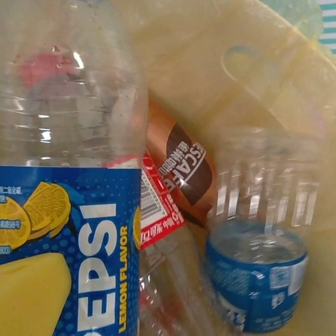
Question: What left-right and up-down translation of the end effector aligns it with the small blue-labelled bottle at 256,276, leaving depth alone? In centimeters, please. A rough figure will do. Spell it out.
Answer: Right by two centimetres; down by five centimetres.

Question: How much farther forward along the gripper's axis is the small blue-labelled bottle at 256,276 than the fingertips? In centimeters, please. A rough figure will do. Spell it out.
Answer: Four centimetres.

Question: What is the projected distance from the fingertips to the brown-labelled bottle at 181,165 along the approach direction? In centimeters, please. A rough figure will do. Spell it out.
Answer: Eleven centimetres.

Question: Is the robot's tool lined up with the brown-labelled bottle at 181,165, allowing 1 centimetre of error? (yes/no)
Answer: No.

